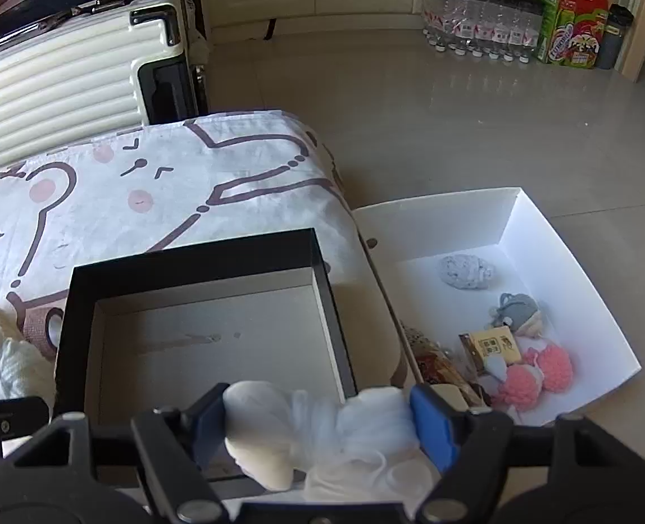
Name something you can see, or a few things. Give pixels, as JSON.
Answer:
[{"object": "white box", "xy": [555, 292]}, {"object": "black box", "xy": [188, 259]}]

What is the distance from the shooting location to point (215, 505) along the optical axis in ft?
0.193

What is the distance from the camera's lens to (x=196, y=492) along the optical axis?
2.48 inches

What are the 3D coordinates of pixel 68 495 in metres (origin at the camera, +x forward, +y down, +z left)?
(0.054, 0.040, 0.045)

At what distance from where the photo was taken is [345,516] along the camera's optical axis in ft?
0.188

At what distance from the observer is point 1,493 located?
1.91 inches

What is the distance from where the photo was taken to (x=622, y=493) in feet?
0.167

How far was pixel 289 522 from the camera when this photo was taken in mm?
56

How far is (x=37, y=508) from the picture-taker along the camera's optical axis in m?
0.048

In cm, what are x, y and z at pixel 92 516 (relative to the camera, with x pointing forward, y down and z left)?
(5.0, 4.1, 3.8)

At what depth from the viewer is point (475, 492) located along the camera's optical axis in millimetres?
61
